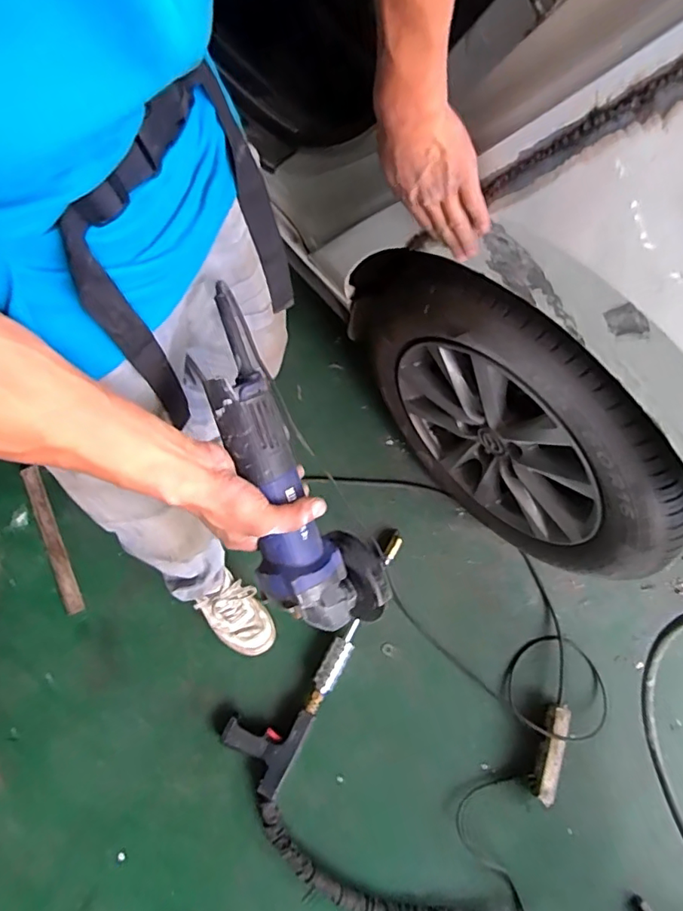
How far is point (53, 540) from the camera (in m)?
1.132
